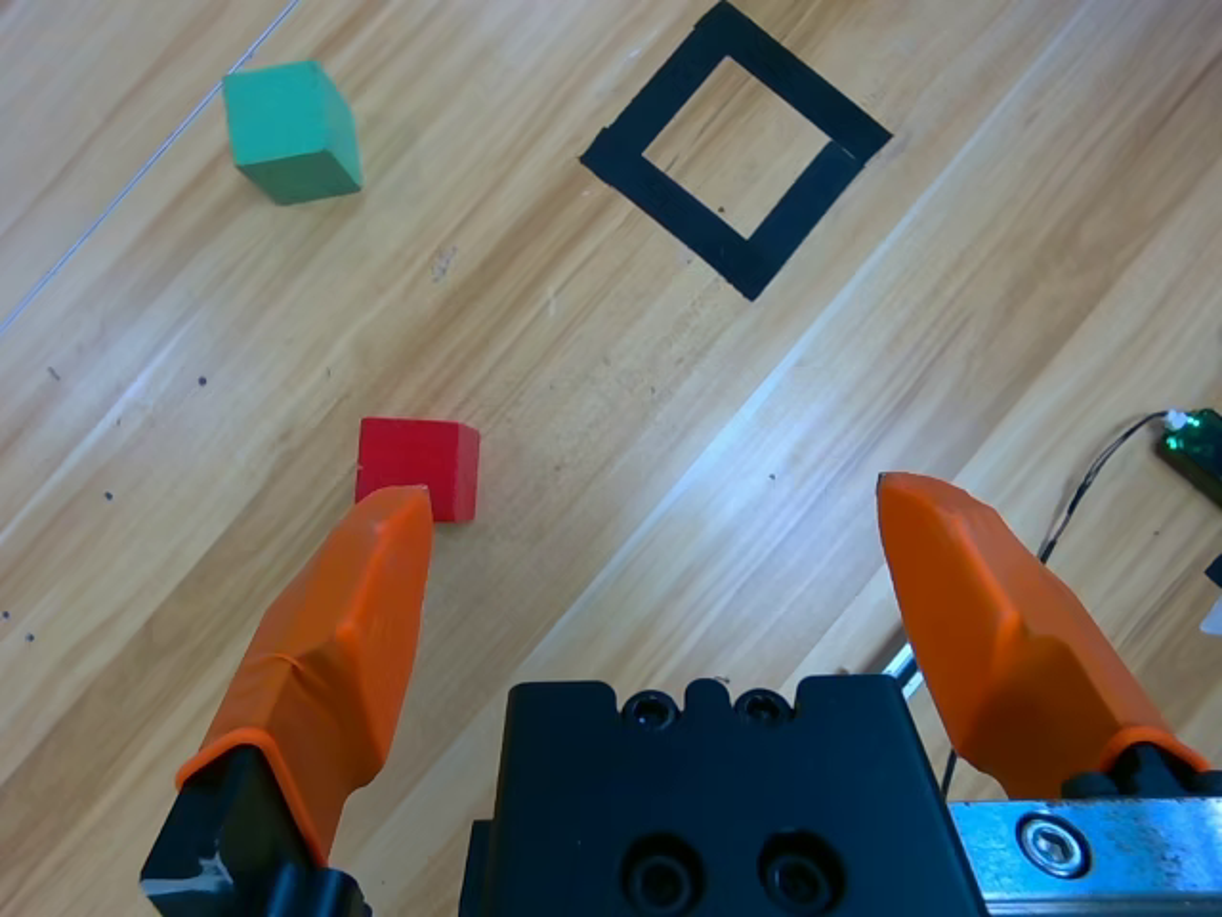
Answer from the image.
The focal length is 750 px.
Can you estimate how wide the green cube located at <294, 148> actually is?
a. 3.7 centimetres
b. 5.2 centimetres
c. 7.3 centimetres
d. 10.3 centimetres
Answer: b. 5.2 centimetres
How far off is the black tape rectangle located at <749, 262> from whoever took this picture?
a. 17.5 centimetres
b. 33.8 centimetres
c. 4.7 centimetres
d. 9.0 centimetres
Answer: b. 33.8 centimetres
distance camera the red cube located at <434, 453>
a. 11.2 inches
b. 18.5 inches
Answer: a. 11.2 inches
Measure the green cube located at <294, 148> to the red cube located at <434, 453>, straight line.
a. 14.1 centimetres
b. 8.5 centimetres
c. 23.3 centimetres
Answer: a. 14.1 centimetres
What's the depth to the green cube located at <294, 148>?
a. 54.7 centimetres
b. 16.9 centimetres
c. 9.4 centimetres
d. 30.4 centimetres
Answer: d. 30.4 centimetres
